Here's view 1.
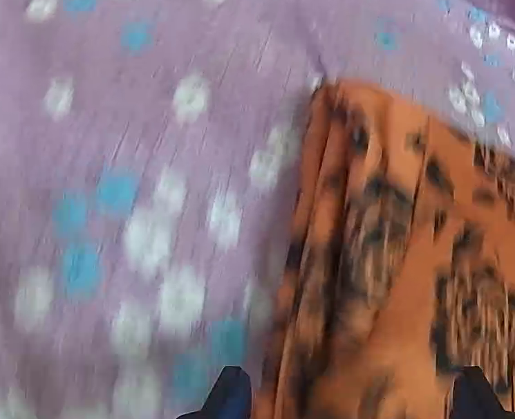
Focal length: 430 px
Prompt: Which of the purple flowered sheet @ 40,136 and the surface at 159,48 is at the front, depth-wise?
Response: the purple flowered sheet @ 40,136

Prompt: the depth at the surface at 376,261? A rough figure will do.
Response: 17 cm

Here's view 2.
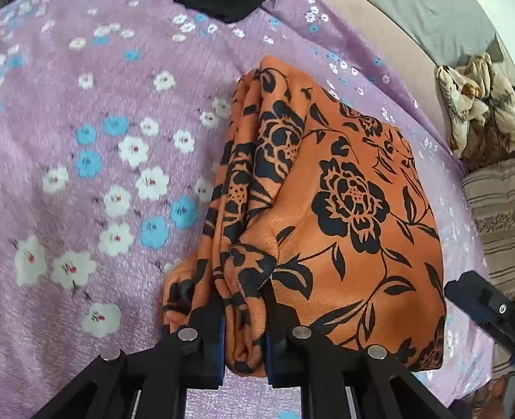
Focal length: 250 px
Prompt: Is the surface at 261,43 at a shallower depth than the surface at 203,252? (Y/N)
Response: N

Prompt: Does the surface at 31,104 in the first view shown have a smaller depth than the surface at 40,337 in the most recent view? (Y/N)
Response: N

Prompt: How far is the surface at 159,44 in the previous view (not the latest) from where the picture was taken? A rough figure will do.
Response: 26 cm

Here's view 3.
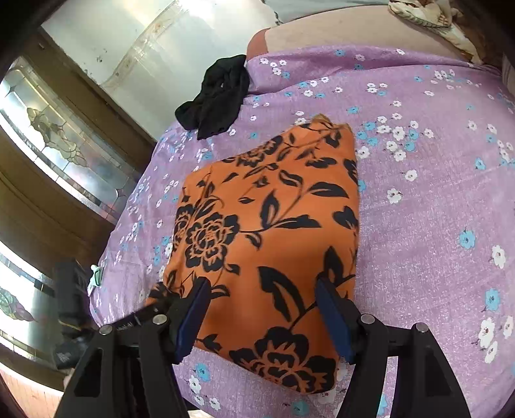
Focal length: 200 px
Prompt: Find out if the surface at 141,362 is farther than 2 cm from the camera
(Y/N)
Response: Y

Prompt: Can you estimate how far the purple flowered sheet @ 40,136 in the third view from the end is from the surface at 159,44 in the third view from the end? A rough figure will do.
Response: 10 cm

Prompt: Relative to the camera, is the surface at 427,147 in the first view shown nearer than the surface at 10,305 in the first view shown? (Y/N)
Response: N

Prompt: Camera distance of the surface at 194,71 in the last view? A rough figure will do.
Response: 81 cm

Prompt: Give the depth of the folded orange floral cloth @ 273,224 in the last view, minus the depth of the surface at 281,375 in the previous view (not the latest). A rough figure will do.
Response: 10 cm

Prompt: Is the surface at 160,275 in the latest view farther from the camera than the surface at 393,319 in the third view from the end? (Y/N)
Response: Y

